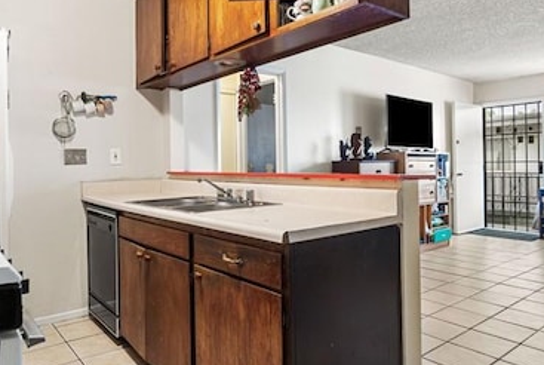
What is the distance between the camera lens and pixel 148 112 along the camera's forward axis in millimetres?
3225

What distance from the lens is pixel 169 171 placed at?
10.7 feet

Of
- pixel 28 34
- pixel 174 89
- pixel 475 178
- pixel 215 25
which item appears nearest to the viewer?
pixel 215 25

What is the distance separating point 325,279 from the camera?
1.40 m

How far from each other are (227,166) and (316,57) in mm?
1599

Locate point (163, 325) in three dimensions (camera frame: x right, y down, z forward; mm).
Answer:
(-495, 650, 1965)

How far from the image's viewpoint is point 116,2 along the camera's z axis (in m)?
3.05

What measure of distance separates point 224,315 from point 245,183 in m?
1.07

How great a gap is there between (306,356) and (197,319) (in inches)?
21.7

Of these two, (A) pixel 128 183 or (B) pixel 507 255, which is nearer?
(A) pixel 128 183

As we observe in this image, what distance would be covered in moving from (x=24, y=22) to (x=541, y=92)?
6647 mm

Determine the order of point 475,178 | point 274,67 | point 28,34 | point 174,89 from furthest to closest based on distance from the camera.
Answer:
point 475,178 → point 274,67 → point 174,89 → point 28,34

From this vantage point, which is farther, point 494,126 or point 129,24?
point 494,126

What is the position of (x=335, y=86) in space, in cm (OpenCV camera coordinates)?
(74, -112, 489)

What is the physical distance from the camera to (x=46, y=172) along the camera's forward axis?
2803 millimetres

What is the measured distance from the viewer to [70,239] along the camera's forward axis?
9.62 feet

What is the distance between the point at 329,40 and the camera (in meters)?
1.98

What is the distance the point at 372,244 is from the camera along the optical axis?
155cm

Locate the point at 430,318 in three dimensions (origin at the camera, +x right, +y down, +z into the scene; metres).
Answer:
(1.09, 0.93, 2.96)

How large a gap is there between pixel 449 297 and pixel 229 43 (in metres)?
2.60

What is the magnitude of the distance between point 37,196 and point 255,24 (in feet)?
6.09

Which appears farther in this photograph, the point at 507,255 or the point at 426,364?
the point at 507,255

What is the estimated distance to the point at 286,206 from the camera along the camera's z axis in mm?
2104
